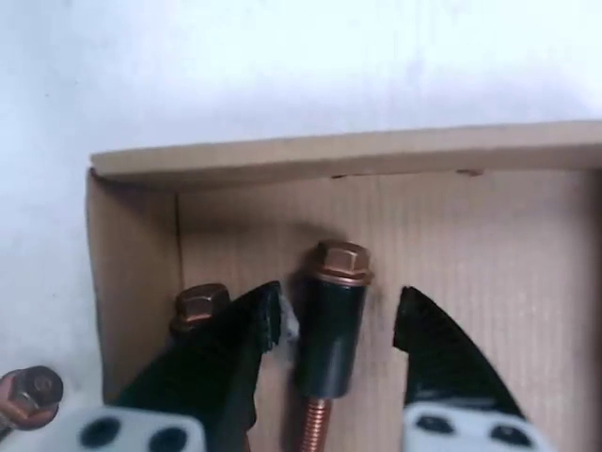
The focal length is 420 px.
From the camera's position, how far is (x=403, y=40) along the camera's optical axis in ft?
0.40

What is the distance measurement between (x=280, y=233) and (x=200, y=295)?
0.094ft

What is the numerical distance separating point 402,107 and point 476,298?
0.06m

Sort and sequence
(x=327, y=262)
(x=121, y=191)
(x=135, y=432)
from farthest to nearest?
(x=327, y=262) → (x=121, y=191) → (x=135, y=432)

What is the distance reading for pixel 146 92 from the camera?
0.12 m

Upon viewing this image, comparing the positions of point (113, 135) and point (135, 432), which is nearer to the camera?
point (135, 432)

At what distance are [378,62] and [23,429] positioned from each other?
152mm

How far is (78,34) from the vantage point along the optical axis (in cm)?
12.4

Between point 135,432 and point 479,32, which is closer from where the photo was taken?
point 135,432

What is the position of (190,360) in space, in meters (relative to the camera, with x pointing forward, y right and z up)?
(0.094, -0.026, -0.030)

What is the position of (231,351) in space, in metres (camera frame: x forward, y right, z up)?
(0.097, -0.018, -0.029)

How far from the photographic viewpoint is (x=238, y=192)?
12.6 centimetres

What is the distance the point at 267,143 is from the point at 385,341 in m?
0.08

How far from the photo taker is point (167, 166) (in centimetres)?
8.1

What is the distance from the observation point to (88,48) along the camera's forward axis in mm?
124

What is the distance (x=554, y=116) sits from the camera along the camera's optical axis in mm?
122

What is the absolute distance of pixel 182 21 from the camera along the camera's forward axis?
0.403ft

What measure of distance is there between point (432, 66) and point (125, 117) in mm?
91

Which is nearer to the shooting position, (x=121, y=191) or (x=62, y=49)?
(x=121, y=191)

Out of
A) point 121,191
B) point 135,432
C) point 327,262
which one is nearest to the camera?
point 135,432

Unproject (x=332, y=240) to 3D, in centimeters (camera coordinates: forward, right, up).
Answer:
(12.5, 0.7, -0.4)

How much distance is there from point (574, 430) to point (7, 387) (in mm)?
171

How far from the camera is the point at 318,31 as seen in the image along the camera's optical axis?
0.12m
